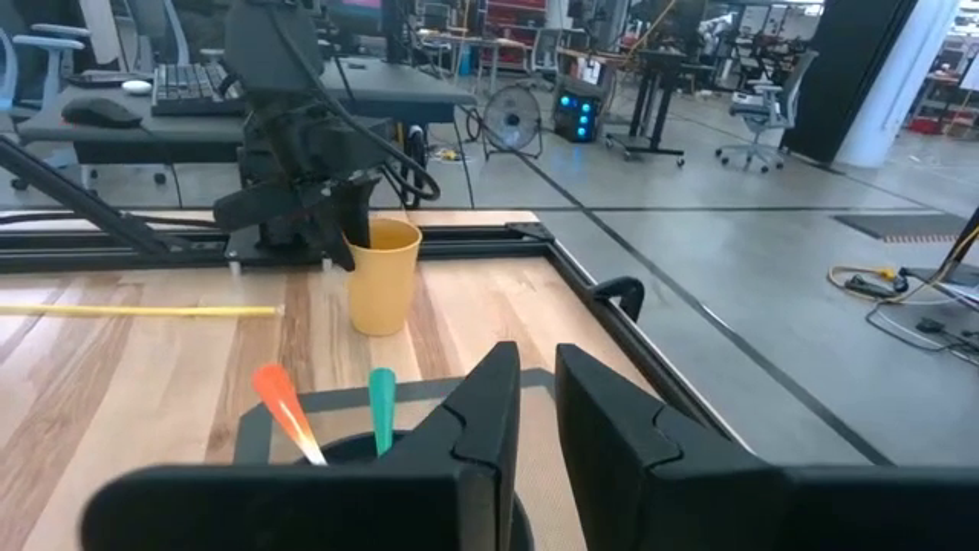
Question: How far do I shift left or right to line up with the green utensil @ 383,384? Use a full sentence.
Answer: The arm's lateral step to align the jaws with the green utensil @ 383,384 is 7.8 centimetres to the left.

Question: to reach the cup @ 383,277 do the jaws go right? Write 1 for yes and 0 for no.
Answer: 0

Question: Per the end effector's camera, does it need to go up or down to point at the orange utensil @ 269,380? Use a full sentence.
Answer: From the wrist cam's viewpoint, getting the tool on the orange utensil @ 269,380 means going down.

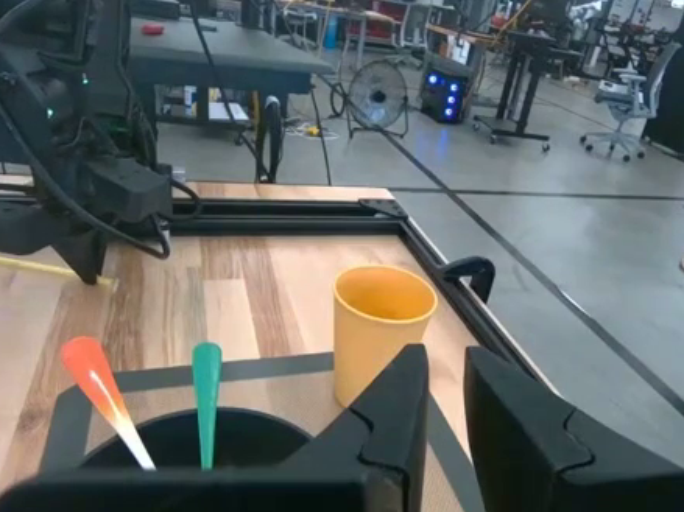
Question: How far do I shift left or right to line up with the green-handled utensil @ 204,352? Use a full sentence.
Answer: The arm's lateral step to align the jaws with the green-handled utensil @ 204,352 is 12.7 centimetres to the left.

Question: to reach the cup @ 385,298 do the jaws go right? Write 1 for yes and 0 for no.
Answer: 0

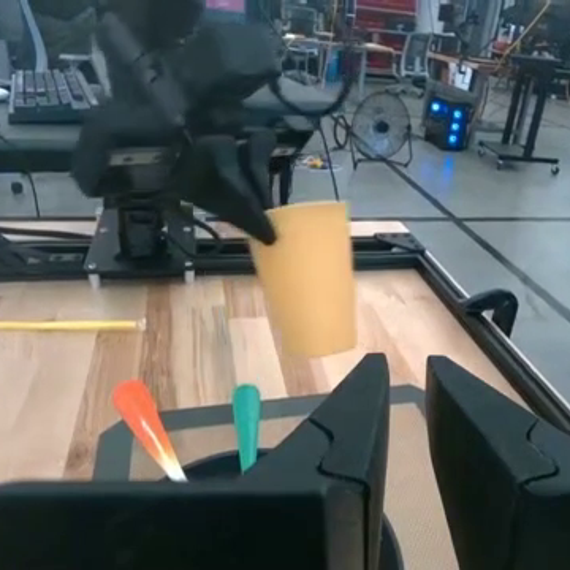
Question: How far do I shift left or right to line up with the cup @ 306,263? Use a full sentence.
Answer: The arm's lateral step to align the jaws with the cup @ 306,263 is 4.7 centimetres to the left.

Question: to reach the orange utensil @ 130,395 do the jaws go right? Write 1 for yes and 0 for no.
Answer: 0

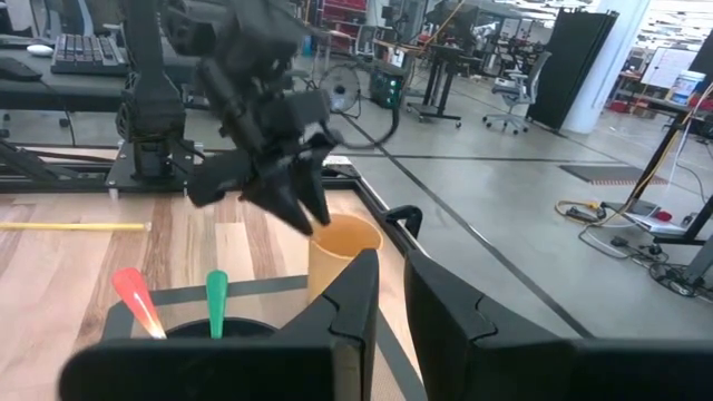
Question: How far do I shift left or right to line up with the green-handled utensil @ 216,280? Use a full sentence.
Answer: The arm's lateral step to align the jaws with the green-handled utensil @ 216,280 is 12.9 centimetres to the left.

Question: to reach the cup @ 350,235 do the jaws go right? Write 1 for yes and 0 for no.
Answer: 0

